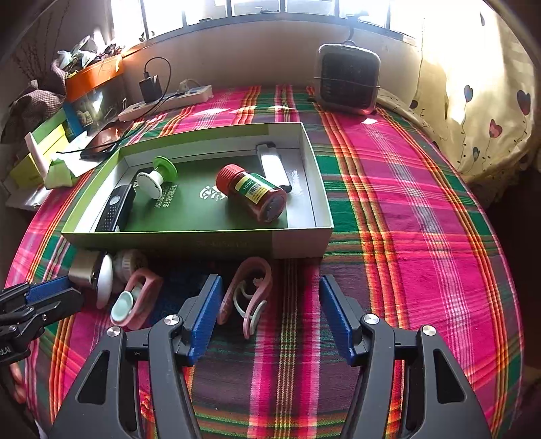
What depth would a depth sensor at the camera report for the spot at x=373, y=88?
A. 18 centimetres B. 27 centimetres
B.
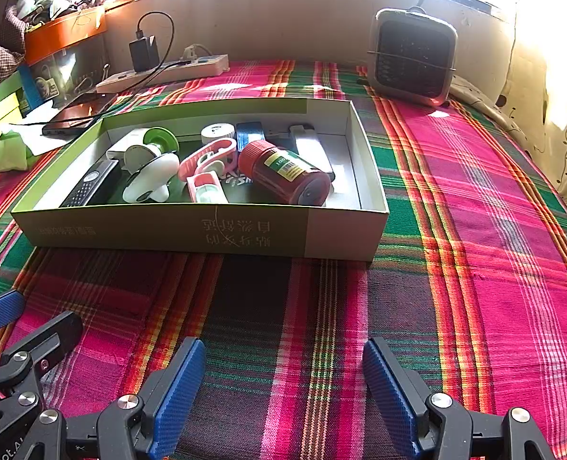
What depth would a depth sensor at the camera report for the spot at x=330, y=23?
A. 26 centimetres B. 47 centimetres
B.
